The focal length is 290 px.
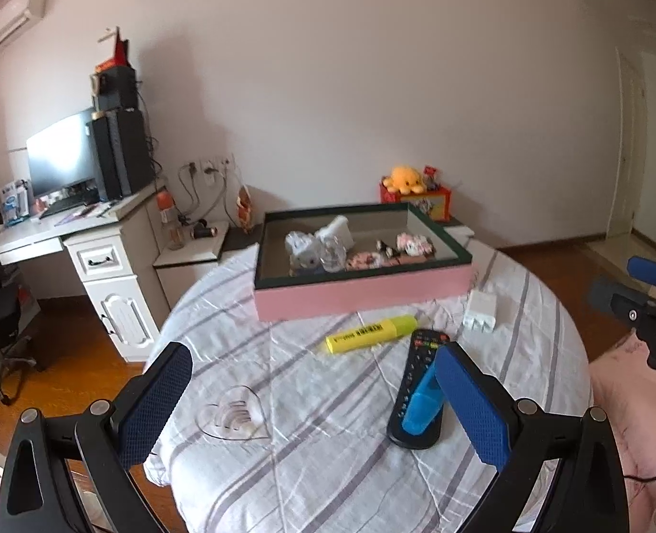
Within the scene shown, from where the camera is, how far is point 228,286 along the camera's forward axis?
40.9cm

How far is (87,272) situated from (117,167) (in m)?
0.433

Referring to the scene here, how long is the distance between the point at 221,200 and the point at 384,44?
44.94 inches

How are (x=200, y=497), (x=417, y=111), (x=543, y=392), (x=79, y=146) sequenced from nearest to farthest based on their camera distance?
(x=200, y=497), (x=543, y=392), (x=79, y=146), (x=417, y=111)

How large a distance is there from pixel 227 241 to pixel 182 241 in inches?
8.25

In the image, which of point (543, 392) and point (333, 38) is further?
point (333, 38)

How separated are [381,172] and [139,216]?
1152mm

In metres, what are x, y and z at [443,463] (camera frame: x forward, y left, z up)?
(0.176, -0.091, -0.150)

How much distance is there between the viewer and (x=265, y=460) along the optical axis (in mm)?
189

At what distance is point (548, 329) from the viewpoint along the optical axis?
11.18 inches

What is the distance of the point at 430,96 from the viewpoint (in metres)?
1.280

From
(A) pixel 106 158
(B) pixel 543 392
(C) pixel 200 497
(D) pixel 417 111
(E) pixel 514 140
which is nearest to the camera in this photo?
(C) pixel 200 497

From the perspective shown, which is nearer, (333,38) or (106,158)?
(106,158)

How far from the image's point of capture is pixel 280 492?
0.539 ft

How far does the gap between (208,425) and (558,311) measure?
43.9cm

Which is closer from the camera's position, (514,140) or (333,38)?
(333,38)

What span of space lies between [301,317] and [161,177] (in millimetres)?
1280

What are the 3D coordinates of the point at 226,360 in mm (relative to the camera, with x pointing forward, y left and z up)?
(284, 104, -99)

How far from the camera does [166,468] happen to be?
18.6cm

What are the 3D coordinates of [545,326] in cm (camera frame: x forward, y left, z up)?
(28.9, -27.4, -7.6)

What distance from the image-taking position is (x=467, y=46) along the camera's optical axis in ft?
3.794

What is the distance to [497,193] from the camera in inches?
63.27

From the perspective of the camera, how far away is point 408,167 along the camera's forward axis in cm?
128.3
